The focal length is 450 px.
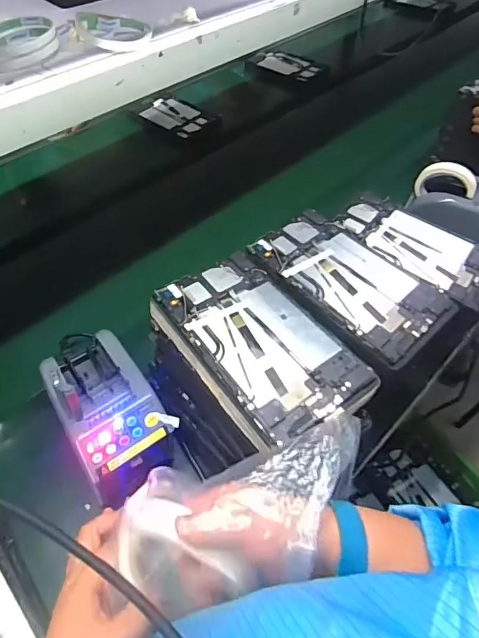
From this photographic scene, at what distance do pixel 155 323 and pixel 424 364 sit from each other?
16.14 inches

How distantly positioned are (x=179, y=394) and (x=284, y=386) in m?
0.17

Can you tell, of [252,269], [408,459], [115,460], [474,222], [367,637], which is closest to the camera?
[367,637]

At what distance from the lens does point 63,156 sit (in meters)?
1.18

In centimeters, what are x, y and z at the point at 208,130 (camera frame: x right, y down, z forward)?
(-9.3, -54.2, 118.1)

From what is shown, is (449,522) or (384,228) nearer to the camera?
(449,522)

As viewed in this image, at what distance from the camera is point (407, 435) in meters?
1.28

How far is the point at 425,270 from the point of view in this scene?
0.72 m

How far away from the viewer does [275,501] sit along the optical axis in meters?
0.33

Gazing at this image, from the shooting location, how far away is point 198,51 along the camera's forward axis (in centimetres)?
48.8

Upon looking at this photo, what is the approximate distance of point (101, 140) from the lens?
1.17 metres

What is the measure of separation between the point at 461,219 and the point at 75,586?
829 millimetres

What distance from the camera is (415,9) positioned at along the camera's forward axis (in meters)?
1.95

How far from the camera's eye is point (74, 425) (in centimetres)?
52.4

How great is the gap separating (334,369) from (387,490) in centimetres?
84.4

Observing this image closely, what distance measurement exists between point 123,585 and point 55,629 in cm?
20.3

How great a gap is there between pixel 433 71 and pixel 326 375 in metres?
1.51

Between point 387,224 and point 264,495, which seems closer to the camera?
point 264,495

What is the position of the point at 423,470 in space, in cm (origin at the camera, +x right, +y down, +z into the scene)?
(44.6, 35.4, 132.3)

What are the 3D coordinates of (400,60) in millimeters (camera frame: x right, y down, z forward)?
(605, -1000, 1631)

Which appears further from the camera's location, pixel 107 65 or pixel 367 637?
pixel 107 65

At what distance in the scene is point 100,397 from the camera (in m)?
0.58

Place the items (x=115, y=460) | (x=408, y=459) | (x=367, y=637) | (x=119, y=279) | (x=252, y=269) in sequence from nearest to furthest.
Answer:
(x=367, y=637) < (x=115, y=460) < (x=252, y=269) < (x=119, y=279) < (x=408, y=459)
